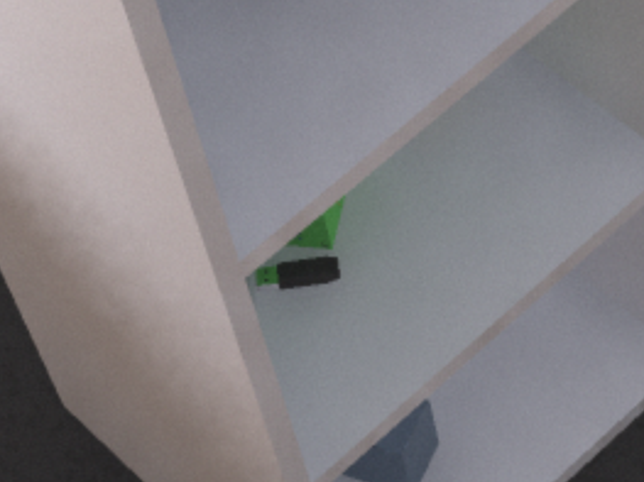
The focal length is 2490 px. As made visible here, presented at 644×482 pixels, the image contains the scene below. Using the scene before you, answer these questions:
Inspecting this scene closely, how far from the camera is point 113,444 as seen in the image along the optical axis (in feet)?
5.046

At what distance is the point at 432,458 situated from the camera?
4.942ft

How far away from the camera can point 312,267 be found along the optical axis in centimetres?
133.5

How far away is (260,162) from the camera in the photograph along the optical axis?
1.132 m

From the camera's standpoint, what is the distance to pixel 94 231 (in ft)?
3.983

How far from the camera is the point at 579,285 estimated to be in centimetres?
156.0
